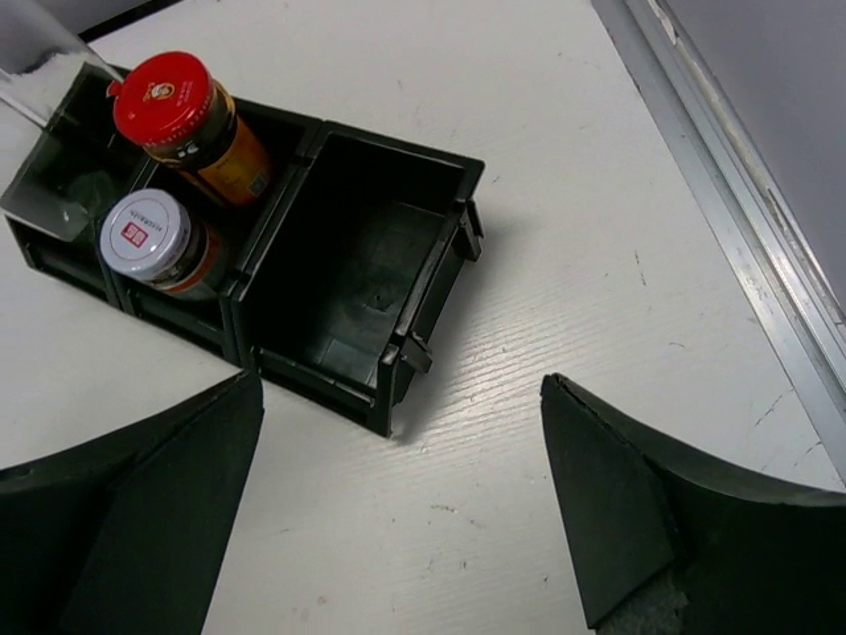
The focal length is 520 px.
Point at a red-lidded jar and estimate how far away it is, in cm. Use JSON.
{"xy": [175, 111], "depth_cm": 30.7}
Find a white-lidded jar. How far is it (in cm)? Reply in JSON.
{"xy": [153, 241], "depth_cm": 33.5}
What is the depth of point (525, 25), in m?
0.435
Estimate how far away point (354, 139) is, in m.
0.345
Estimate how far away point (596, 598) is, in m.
0.103
